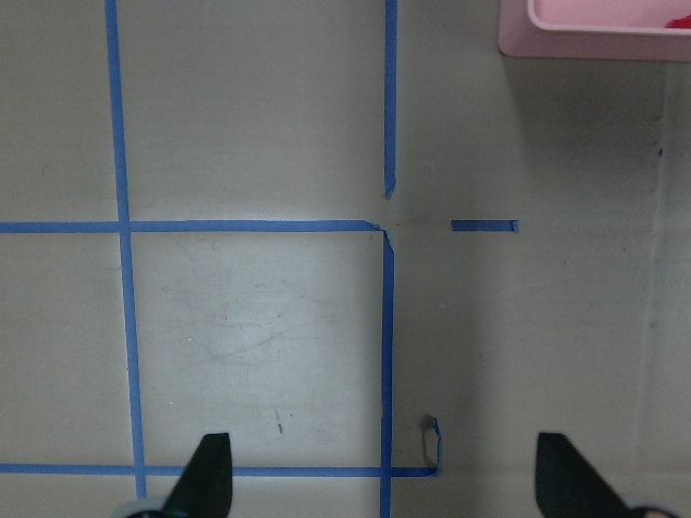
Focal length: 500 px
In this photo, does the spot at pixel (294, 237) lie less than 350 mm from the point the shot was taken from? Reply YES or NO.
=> NO.
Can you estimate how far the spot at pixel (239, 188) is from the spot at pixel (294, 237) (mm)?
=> Approx. 66 mm.
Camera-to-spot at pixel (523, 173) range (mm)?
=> Approx. 444 mm.
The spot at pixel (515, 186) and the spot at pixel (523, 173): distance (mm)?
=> Approx. 13 mm.
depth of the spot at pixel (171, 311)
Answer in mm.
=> Approx. 467 mm.
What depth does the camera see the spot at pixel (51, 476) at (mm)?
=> Approx. 492 mm.
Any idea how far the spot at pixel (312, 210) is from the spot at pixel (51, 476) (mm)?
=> Approx. 369 mm.
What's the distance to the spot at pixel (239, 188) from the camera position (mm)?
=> Approx. 450 mm.
